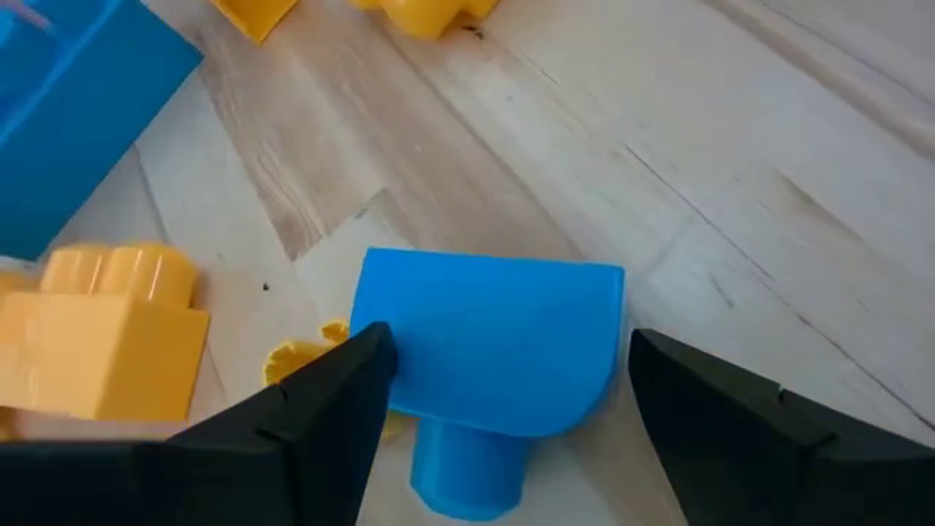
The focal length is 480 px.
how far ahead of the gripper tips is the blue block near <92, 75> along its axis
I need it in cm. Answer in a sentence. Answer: The forward distance from the fingertips along the tool axis to the blue block near <92, 75> is 11.5 cm.
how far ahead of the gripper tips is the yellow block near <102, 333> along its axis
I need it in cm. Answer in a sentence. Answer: The forward distance from the fingertips along the tool axis to the yellow block near <102, 333> is 3.4 cm.
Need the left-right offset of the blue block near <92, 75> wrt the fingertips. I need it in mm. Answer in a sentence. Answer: The sideways correction needed to align the end effector with the blue block near <92, 75> is 167 mm left.
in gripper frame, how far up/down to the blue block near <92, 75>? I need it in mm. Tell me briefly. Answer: The gripper should go 61 mm up.
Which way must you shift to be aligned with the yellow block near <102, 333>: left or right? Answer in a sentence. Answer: Relative to the gripper, the yellow block near <102, 333> is on the left.
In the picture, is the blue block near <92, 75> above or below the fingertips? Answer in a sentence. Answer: The blue block near <92, 75> appears above the fingertips in the picture.
